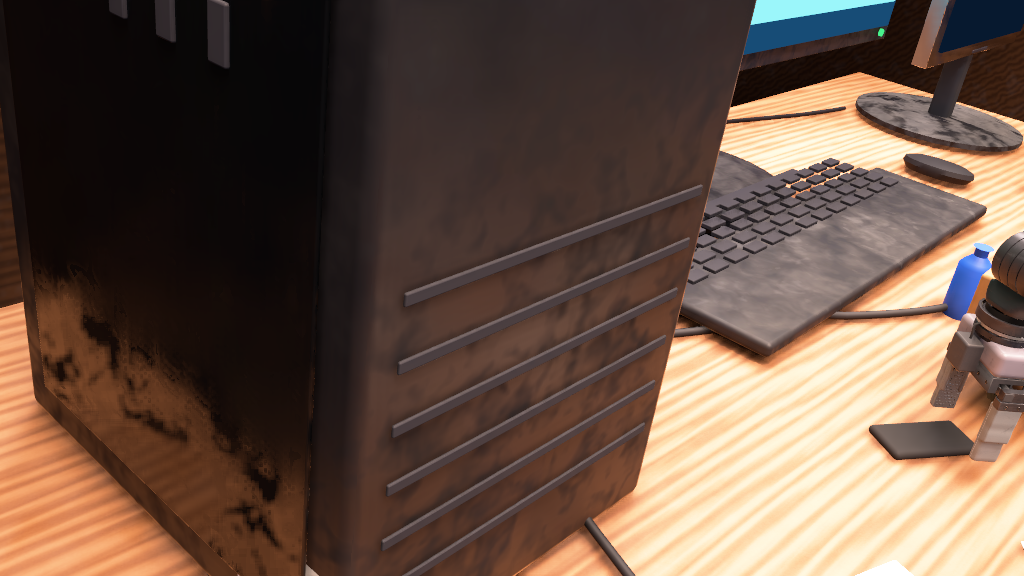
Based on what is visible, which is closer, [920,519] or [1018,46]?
[920,519]

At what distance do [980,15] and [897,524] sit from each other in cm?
160.2

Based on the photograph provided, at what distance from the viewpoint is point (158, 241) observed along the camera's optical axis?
0.714 meters

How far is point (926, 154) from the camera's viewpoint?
2213mm

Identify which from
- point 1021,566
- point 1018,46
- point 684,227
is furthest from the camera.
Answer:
point 1018,46

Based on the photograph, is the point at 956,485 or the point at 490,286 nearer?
the point at 490,286

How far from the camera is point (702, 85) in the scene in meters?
0.764

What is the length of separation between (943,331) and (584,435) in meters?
0.814

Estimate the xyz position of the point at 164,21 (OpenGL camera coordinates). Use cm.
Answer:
(-22.2, 17.0, -62.1)

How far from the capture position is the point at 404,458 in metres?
0.669

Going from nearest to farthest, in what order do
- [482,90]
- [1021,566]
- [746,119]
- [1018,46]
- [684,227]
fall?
1. [482,90]
2. [684,227]
3. [1021,566]
4. [746,119]
5. [1018,46]

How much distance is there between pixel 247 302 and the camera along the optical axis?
65.2 centimetres

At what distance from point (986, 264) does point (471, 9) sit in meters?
1.164

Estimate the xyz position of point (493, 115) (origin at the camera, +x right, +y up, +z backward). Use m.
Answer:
(-0.011, 0.104, -0.590)

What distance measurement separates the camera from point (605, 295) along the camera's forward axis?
787 mm

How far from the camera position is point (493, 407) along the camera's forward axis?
2.392ft

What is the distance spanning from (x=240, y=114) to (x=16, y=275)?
185.0 cm

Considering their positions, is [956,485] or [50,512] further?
[956,485]

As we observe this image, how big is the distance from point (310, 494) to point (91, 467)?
37.5cm

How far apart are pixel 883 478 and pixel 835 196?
793 millimetres

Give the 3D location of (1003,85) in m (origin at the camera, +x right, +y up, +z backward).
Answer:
(1.758, 0.725, -3.484)

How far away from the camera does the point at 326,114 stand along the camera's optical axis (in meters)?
0.548

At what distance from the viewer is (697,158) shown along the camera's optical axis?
0.808 metres
